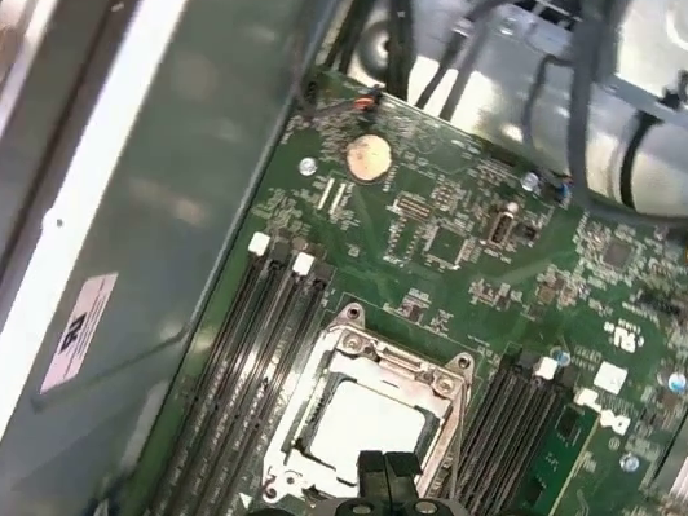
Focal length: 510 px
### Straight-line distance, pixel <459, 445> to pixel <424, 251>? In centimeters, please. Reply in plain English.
Between pixel <459, 445> and pixel <424, 251>, the distance is 9.3 cm.

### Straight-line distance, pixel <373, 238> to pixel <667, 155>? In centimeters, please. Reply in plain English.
Between pixel <373, 238> and pixel <667, 155>, the distance is 15.1 cm.

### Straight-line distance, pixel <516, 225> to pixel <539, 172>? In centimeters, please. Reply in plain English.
Between pixel <516, 225> and pixel <539, 172>, the distance is 2.7 cm.

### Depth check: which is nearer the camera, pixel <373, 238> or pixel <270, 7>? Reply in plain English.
Between pixel <373, 238> and pixel <270, 7>, the one closer to the camera is pixel <270, 7>.

